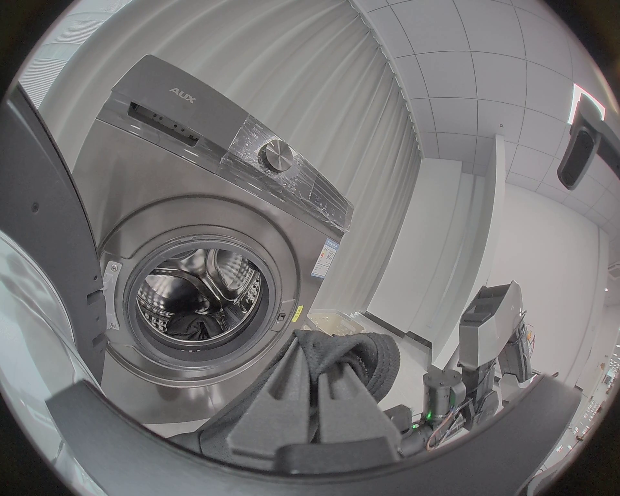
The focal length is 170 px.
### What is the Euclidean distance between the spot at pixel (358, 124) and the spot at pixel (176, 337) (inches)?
64.2 inches.

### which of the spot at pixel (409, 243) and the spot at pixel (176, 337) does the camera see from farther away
The spot at pixel (409, 243).

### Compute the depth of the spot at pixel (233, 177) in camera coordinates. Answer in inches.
9.6 inches.

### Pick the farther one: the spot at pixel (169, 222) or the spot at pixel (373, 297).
The spot at pixel (373, 297).

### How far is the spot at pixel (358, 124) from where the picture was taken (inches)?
44.2 inches.

